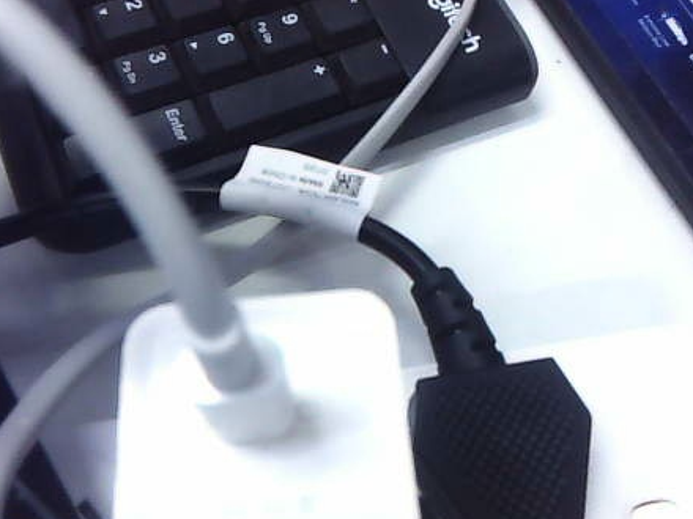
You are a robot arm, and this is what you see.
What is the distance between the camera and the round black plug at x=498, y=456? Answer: ~5.2 inches
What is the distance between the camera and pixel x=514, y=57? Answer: ~8.1 inches
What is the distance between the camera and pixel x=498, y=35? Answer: ~8.1 inches
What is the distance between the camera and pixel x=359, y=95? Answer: ~7.7 inches
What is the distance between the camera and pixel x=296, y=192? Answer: ~6.7 inches
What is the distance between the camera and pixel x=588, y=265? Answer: ~7.9 inches
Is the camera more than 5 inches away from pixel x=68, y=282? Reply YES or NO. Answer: YES
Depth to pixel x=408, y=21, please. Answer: ~8.0 inches
